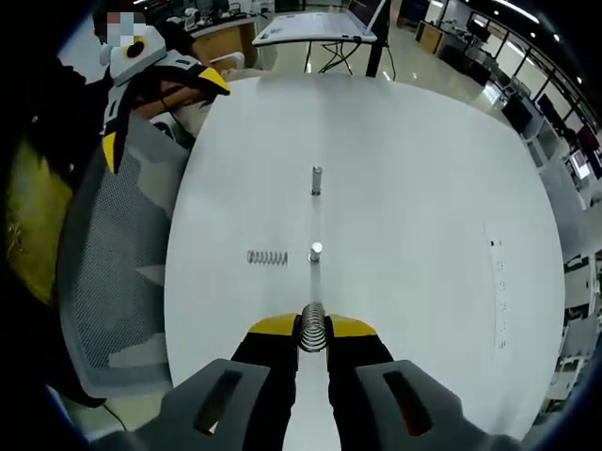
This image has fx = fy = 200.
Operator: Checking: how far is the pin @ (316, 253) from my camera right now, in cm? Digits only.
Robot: 20.5
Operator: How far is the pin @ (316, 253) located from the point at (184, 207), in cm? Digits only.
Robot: 23.4
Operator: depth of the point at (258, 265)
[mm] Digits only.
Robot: 253
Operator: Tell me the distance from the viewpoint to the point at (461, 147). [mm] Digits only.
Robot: 342
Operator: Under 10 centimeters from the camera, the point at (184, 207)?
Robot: no
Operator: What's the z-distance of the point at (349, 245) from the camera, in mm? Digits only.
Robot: 263
